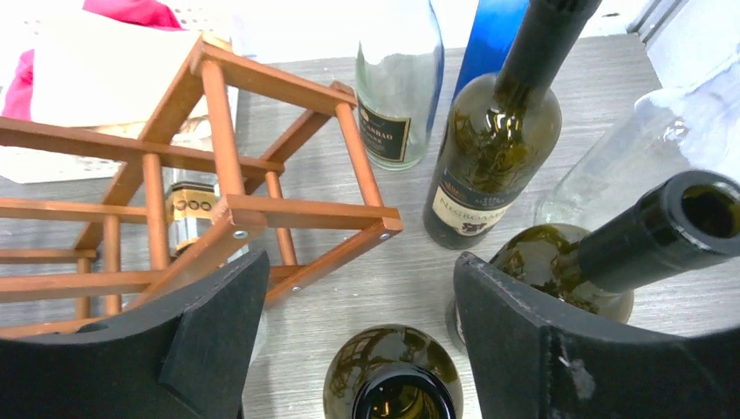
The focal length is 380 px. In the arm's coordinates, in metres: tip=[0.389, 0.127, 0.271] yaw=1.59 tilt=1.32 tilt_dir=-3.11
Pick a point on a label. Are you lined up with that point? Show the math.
Label: at (469, 209)
Going straight down, the gripper lands at: (374, 340)
Error right in the picture ≈ 0.081 m
Error up in the picture ≈ 0.085 m
Picture right, in the arm's axes = (cos(yaw), sin(yaw)) = (cos(1.59), sin(1.59)) = (-0.019, 1.000)
Picture up, in the arm's axes = (-sin(yaw), cos(yaw)) = (-1.000, -0.019)
Move = error right × picture right + error up × picture up = 0.081 × (-0.019, 1.000) + 0.085 × (-1.000, -0.019) = (-0.087, 0.079) m
New position = tip + move = (0.389, 0.127) + (-0.087, 0.079) = (0.302, 0.206) m
Distance to move = √((-0.087)² + 0.079²) = 0.118 m
Lined up (within 0.02 m)? 0.118 ≥ 0.02, so no
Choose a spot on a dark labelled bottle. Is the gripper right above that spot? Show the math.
Dark labelled bottle: at (671, 236)
Going straight down, the gripper lands at: (374, 340)
Error right in the picture ≈ 0.099 m
Error up in the picture ≈ -0.005 m (measured in the arm's xy plane; from this camera angle, the point appears above the landing spot)
Picture right, in the arm's axes = (cos(yaw), sin(yaw)) = (cos(1.59), sin(1.59)) = (-0.019, 1.000)
Picture up, in the arm's axes = (-sin(yaw), cos(yaw)) = (-1.000, -0.019)
Move = error right × picture right + error up × picture up = 0.099 × (-0.019, 1.000) + (-0.005) × (-1.000, -0.019) = (0.003, 0.099) m
New position = tip + move = (0.389, 0.127) + (0.003, 0.099) = (0.392, 0.226) m
Distance to move = √(0.003² + 0.099²) = 0.099 m
Lined up (within 0.02 m)? 0.099 ≥ 0.02, so no
